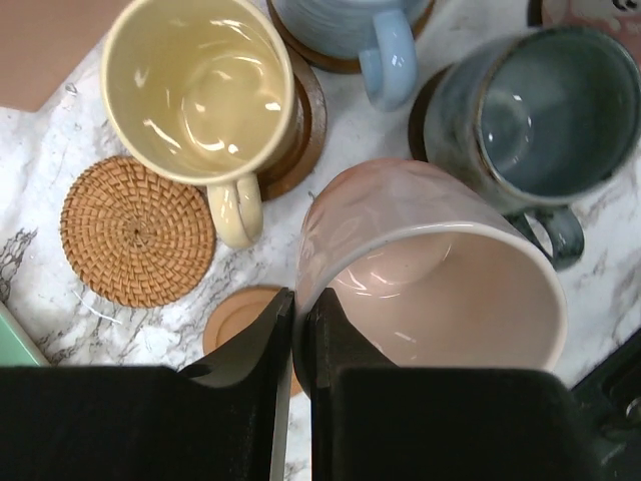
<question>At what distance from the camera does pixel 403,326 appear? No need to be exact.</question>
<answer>19cm</answer>
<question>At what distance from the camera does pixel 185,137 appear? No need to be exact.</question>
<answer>24cm</answer>
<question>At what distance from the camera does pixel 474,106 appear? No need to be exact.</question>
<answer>18cm</answer>
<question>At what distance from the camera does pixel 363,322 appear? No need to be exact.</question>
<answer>19cm</answer>
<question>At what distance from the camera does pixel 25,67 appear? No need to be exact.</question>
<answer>23cm</answer>
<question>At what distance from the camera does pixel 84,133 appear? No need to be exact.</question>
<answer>27cm</answer>
